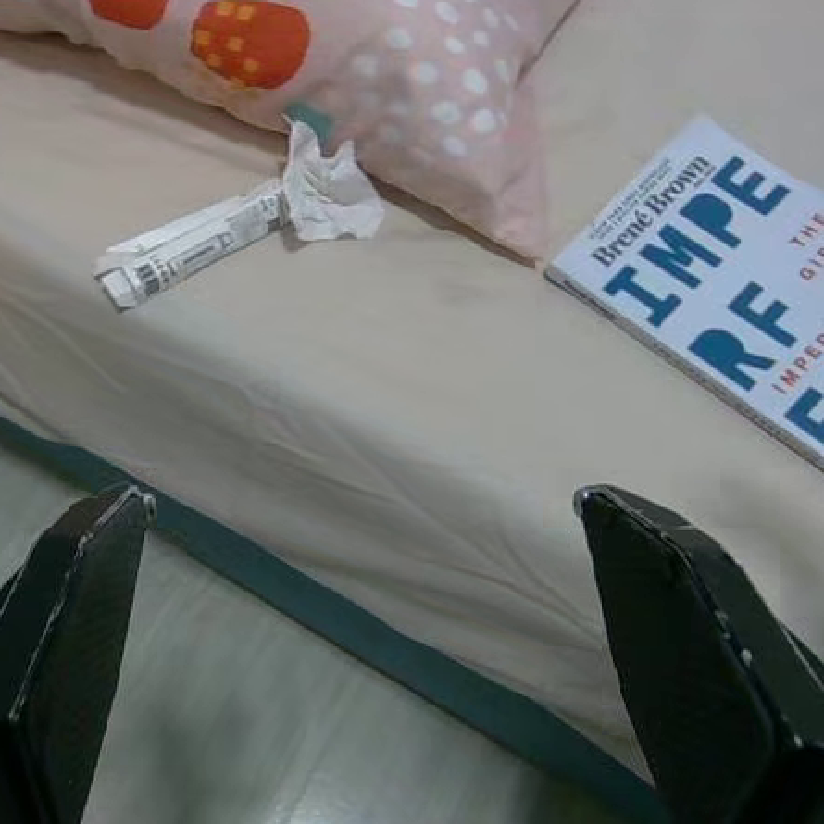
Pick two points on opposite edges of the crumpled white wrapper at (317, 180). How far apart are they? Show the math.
Real size ≈ 5.6 cm
Opposite edges: (284, 180), (369, 180)
Size in the image = 369 − 284 = 85 px
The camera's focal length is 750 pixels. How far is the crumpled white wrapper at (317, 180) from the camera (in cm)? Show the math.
Depth = focal length × real size / size in the image = 750 × 5.6 / 85 = 49.4 cm
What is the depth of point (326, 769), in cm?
71.6
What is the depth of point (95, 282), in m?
0.457
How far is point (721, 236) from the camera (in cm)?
47.1
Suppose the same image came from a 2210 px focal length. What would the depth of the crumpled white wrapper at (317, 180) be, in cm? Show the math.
Depth = focal length × real size / size in the image = 2210 × 5.6 / 85 = 145.6 cm
